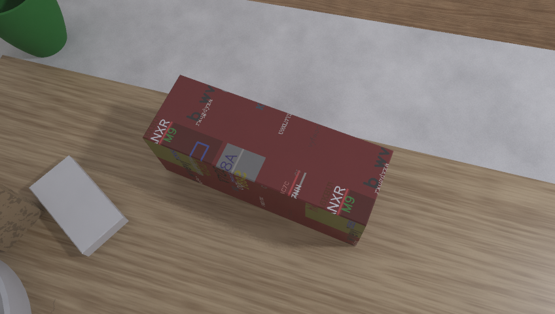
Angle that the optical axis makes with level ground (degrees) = 67
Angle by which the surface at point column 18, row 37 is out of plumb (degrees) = 7
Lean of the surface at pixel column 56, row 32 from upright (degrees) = 13
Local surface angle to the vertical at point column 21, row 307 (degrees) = 4
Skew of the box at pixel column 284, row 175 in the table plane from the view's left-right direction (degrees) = 23
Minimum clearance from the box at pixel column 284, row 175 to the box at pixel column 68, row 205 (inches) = 1.9
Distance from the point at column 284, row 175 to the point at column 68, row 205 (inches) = 6.8
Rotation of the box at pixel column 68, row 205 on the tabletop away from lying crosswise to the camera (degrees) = 45
